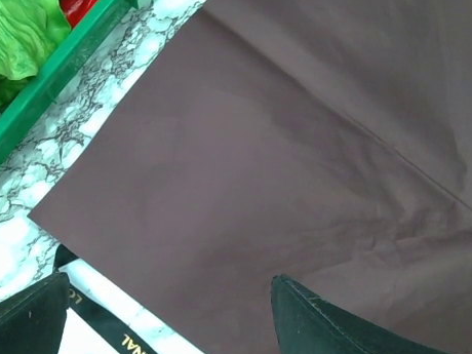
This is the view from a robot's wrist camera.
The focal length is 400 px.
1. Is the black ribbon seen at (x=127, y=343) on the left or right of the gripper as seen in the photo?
left
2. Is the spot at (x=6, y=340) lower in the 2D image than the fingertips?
yes
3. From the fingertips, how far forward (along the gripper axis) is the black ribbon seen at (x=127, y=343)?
8.4 cm
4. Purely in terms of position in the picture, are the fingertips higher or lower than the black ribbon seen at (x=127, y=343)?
higher
